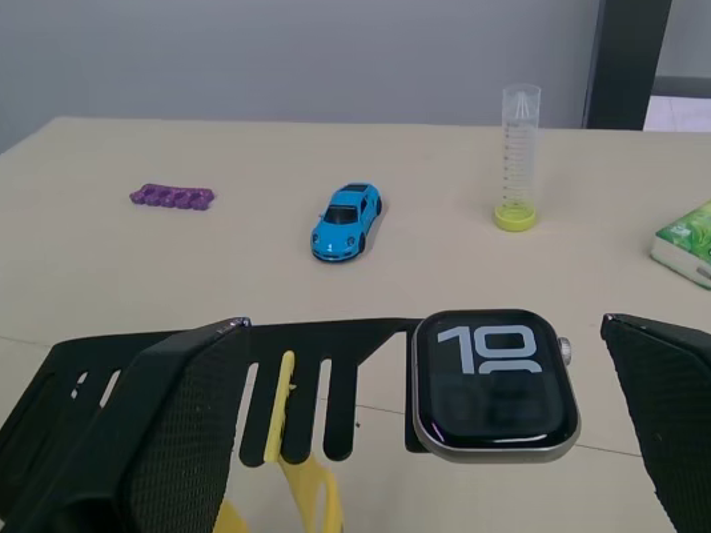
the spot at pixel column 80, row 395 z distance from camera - 15 cm
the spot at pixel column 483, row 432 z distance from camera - 10 cm
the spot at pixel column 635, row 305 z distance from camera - 37 cm
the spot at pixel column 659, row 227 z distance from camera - 44 cm
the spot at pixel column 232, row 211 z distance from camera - 54 cm
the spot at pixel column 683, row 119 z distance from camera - 74 cm
